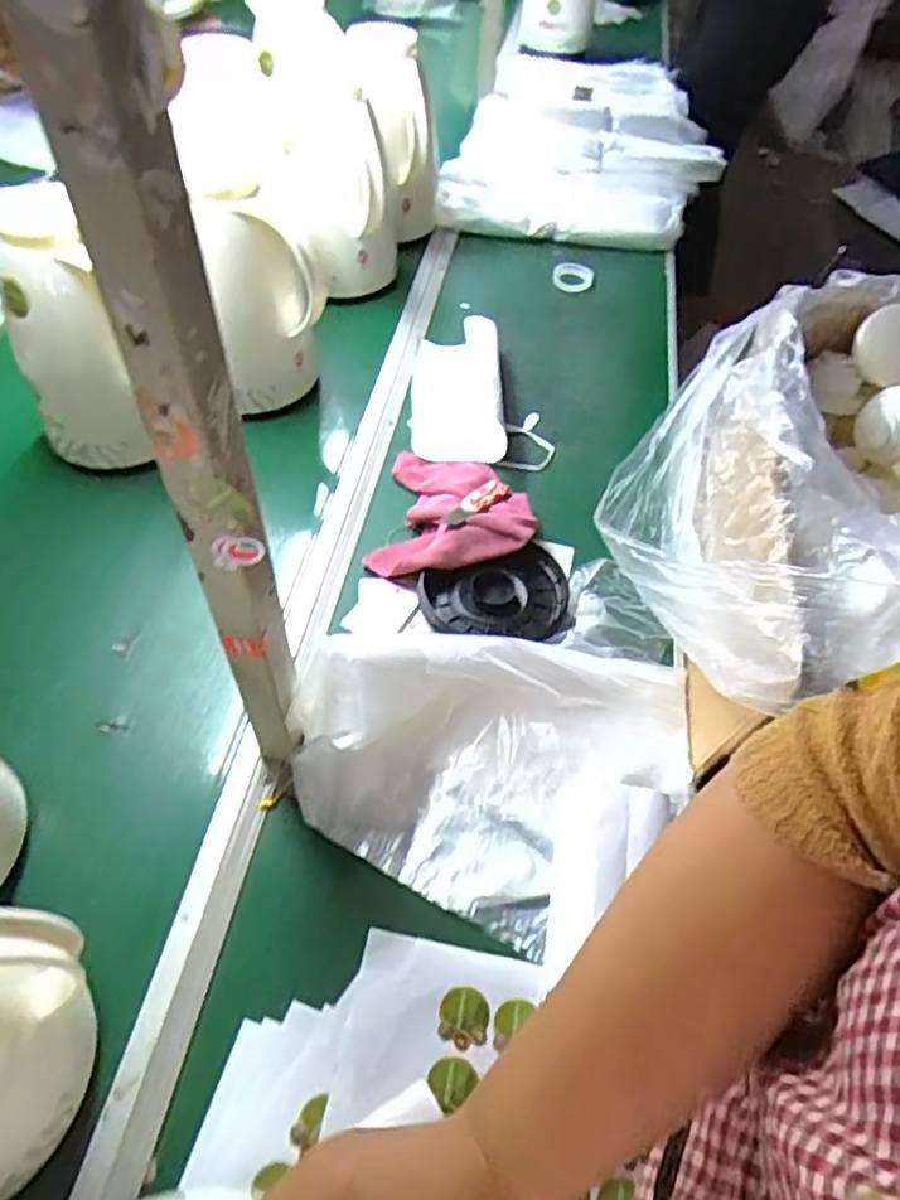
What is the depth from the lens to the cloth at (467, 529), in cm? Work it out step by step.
Edges: (362, 562), (538, 524)
Actual size across the line of sight ≈ 18.7 cm
Apparent size = √((538 − 362)² + (562 − 524)²) = 180 px
Focal length ≈ 760 px
Depth = focal length × actual size / apparent size = 760 × 18.7 / 180 = 79.0 cm
